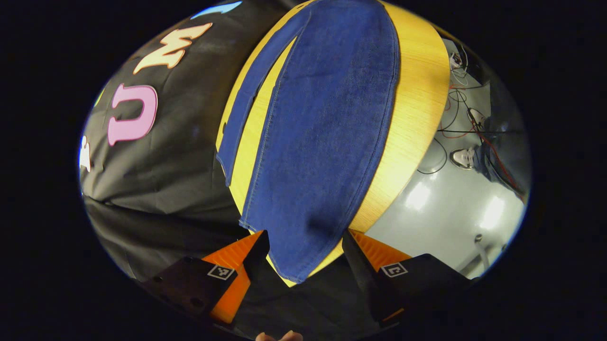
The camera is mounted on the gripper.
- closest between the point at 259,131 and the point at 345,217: point at 345,217
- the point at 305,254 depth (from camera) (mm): 175
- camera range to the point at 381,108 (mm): 111
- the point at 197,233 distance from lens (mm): 564
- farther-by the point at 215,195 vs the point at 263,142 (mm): 521
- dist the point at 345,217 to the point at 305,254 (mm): 90
